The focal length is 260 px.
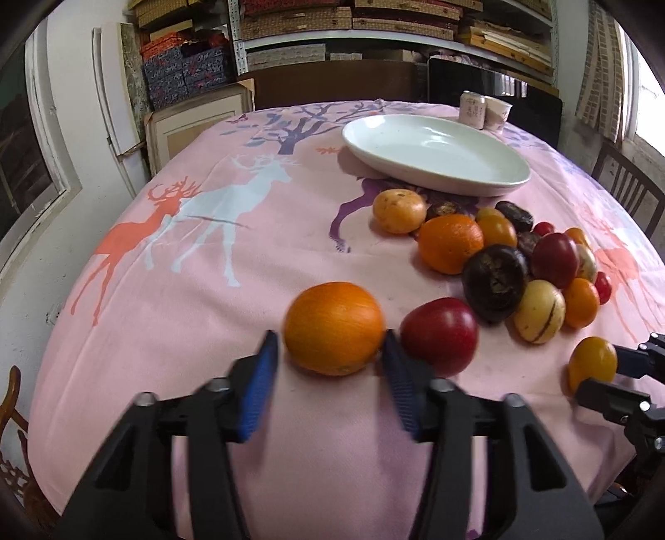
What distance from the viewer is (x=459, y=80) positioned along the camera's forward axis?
1.899m

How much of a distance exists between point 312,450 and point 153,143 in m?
1.552

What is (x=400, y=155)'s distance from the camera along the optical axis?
0.300 meters

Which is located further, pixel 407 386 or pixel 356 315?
pixel 356 315

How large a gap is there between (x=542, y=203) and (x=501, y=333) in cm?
23.6

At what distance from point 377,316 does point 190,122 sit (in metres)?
1.404

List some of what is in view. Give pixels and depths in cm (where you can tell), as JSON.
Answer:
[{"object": "red plum", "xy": [439, 335], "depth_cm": 9.8}, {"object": "yellow-orange fruit", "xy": [592, 363]}, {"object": "orange", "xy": [334, 328], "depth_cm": 10.2}, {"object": "white oval plate", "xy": [437, 166]}]

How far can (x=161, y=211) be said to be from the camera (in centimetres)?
24.6

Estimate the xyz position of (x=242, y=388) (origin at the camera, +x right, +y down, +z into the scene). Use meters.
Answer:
(-0.029, 0.038, 0.076)

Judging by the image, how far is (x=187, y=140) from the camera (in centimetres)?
105.5

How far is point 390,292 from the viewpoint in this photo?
159mm

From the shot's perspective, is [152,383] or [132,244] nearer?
[152,383]

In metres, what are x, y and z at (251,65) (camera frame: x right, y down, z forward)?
(-0.392, -1.058, 0.933)

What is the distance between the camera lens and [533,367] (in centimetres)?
10.9

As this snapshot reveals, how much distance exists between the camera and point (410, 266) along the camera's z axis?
17.4 cm

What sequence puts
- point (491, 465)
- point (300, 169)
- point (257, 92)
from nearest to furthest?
point (491, 465) < point (300, 169) < point (257, 92)

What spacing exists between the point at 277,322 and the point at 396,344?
0.072 m

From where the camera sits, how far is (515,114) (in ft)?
3.104
